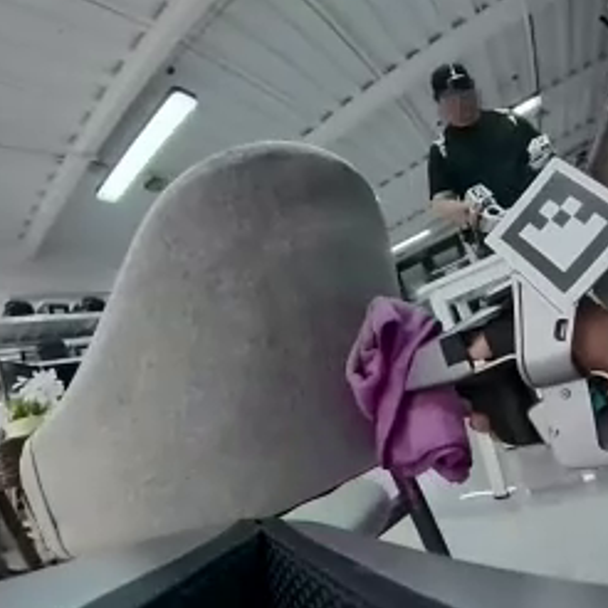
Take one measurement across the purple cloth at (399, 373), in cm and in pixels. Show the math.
True size ≈ 12.9 cm
Edge pixels: (374, 301), (433, 469)
Size in pixels = √((433 − 374)² + (469 − 301)²) = 178 px
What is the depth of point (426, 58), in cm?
271.0
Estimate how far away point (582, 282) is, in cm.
14.4
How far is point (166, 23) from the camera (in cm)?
183.7
